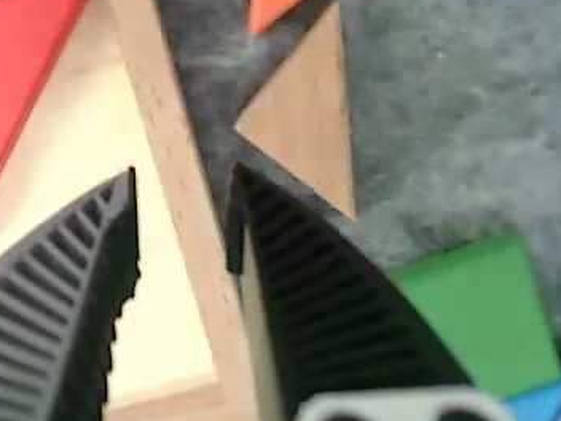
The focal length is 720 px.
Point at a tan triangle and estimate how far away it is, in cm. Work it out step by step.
Pixel: (295, 120)
Edge pixels: (239, 119), (348, 110)
Size in the image = sqrt((348 - 239)**2 + (119 - 110)**2) = 109 px
Real size ~ 2.4 cm
Distance = focal length * real size / size in the image = 720 * 2.4 / 109 = 15.9 cm
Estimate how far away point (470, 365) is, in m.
0.16
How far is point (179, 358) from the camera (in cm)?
17.3
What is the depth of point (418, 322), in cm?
9.1
